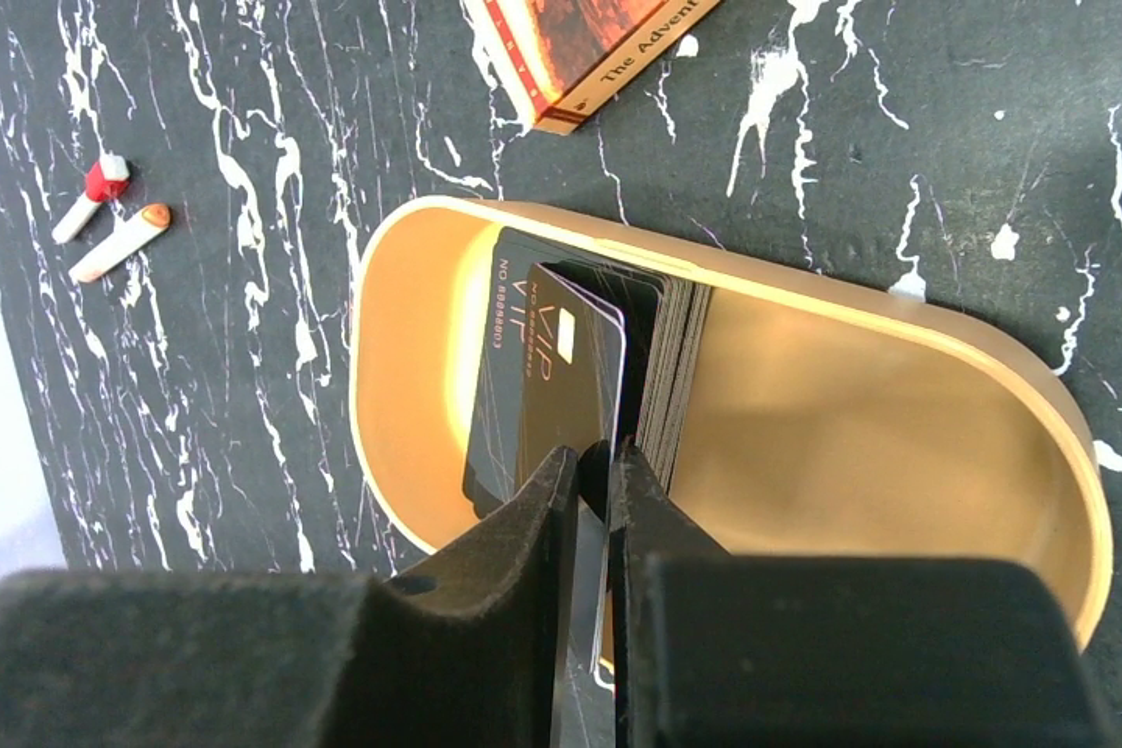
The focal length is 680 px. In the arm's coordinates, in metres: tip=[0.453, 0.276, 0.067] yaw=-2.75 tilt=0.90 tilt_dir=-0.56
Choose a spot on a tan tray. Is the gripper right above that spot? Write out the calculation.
Tan tray: pixel (887, 440)
Where the gripper would land: (670, 431)
Error right in the picture ≈ 0.050 m
Error up in the picture ≈ 0.001 m
Picture right, in the arm's axes = (cos(yaw), sin(yaw)) = (cos(-2.75), sin(-2.75)) = (-0.924, -0.382)
Picture up, in the arm's axes = (-sin(yaw), cos(yaw)) = (0.382, -0.924)
Move = error right × picture right + error up × picture up = 0.050 × (-0.924, -0.382) + 0.001 × (0.382, -0.924) = (-0.046, -0.020) m
Target = tip + move = (0.453, 0.276) + (-0.046, -0.020) = (0.407, 0.256) m
Length of the move = √((-0.046)² + (-0.020)²) = 0.050 m
Lined up (within 0.02 m)? 0.050 ≥ 0.02, so no
